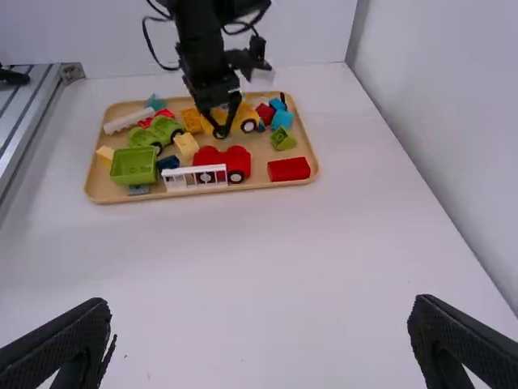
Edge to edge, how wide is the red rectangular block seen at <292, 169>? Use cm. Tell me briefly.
Maybe 3.6cm.
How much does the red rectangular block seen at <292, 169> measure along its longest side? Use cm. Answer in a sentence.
It's about 6.6cm long.
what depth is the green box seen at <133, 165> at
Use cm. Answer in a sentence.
That's 50.4cm.
